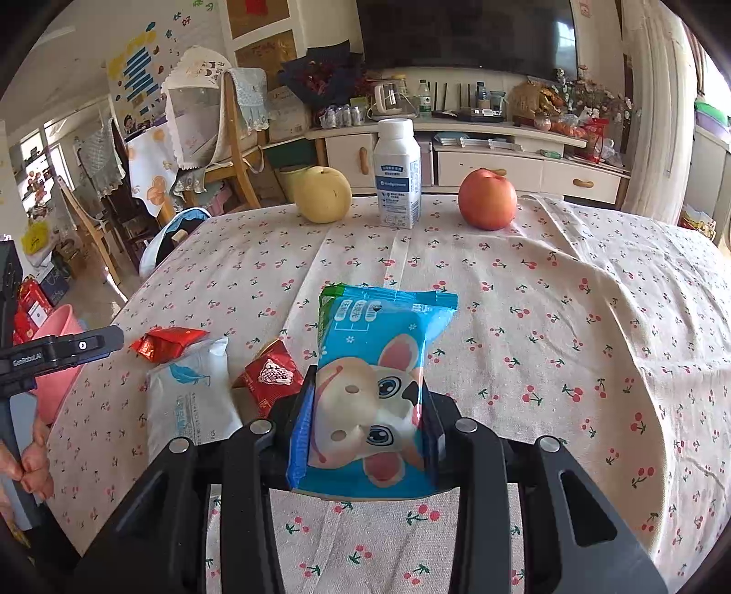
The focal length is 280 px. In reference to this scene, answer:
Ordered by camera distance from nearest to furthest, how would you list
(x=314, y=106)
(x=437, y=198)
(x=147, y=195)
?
1. (x=437, y=198)
2. (x=147, y=195)
3. (x=314, y=106)

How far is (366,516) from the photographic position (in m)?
0.125

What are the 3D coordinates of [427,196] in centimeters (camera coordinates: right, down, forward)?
(9.1, -16.2, 40.2)

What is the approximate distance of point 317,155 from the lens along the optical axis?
132.9cm

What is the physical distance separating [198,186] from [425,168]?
1.179 meters

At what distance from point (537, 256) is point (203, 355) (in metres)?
0.335

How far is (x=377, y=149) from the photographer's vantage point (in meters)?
0.291

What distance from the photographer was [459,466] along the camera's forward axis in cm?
6.8

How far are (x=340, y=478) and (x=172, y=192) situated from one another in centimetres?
162.1

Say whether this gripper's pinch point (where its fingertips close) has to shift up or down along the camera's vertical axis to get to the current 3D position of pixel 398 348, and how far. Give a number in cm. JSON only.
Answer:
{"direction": "up", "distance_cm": 1.9}

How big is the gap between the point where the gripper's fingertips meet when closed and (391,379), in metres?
0.035

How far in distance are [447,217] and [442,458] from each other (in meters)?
0.337

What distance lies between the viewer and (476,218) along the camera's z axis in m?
0.314

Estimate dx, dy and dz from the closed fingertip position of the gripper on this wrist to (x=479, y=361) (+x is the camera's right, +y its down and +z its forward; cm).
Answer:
(8.1, 0.7, 6.3)

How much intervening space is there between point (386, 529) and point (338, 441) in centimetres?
8.8

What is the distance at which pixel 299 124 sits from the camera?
4.250ft

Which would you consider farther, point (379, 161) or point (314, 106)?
point (314, 106)

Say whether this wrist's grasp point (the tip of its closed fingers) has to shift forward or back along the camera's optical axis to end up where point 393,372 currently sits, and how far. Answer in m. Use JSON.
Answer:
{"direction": "back", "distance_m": 0.031}

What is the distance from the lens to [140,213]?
1.110 meters

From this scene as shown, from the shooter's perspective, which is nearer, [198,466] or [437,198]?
[198,466]

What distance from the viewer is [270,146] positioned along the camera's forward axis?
52.77 inches

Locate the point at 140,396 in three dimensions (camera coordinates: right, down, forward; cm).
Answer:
(-21.7, 9.0, 19.4)

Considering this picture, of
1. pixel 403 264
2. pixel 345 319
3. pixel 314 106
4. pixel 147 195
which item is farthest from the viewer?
pixel 314 106

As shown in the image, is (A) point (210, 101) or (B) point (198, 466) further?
(A) point (210, 101)

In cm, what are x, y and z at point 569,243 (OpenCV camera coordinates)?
(24.4, -7.2, 27.1)

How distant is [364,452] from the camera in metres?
0.082

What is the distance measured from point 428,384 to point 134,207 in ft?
5.478
